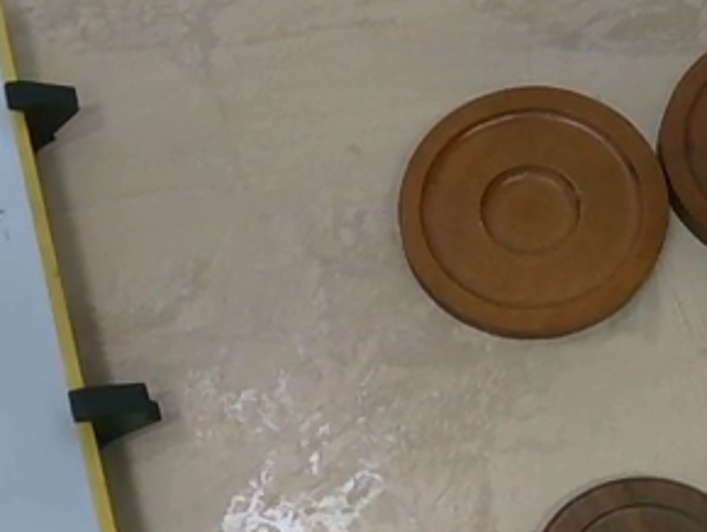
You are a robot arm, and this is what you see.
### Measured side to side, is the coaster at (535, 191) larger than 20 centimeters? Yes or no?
No

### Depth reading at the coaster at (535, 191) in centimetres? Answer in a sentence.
It's roughly 39.6 centimeters from the lens.

